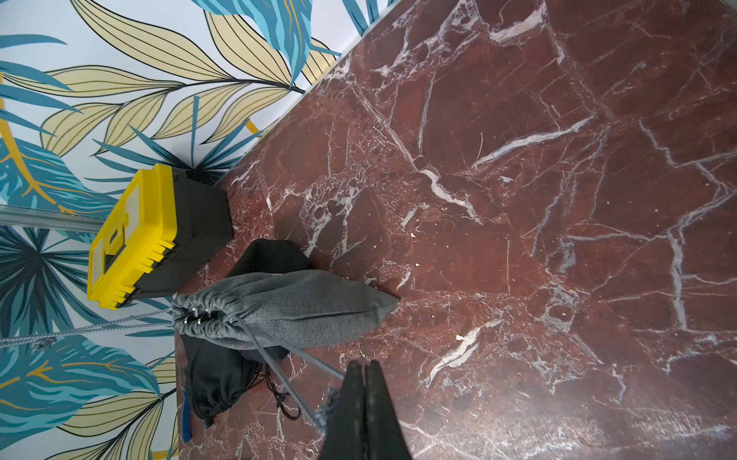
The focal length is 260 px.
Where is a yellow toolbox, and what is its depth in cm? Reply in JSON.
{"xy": [165, 230], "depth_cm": 49.6}
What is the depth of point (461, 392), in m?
0.317
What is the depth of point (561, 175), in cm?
29.3
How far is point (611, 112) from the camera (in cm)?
27.7
